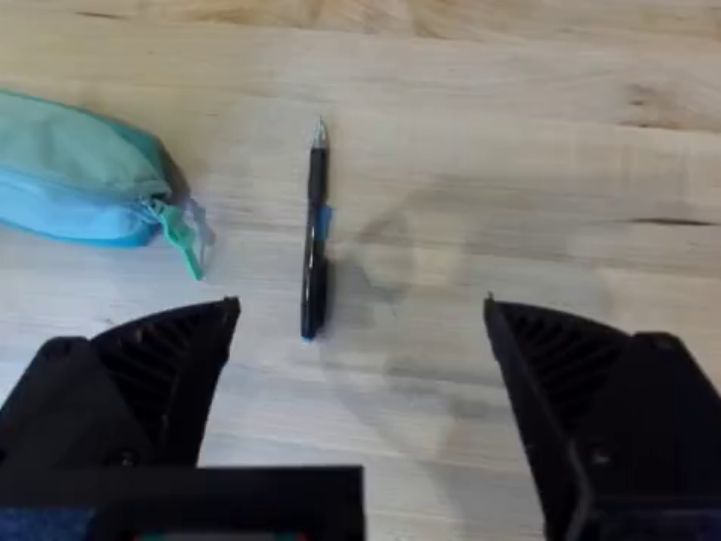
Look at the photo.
Let me know whether point (66, 302) is farther from the camera than 0.2 meters. Format: JSON
Answer:
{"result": true}
What's the camera's distance to point (159, 259) in metres? Format: JSON
Answer:
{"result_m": 0.384}
Say the depth of point (364, 139). Give it in metres. Format: JSON
Answer:
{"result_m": 0.366}
Tell me how far into the scene point (284, 424) sits, measured from the camera. Give it in metres. Format: JSON
Answer:
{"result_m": 0.386}
Where along the depth axis is point (422, 493), counting from the camera in metres? Format: JSON
Answer:
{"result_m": 0.382}
What's the distance to point (343, 90) from the camera position in metres? Format: JSON
Answer:
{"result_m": 0.365}
How far away does point (253, 335) sit from the point where this was shot in metres? Format: JSON
Answer:
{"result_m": 0.383}
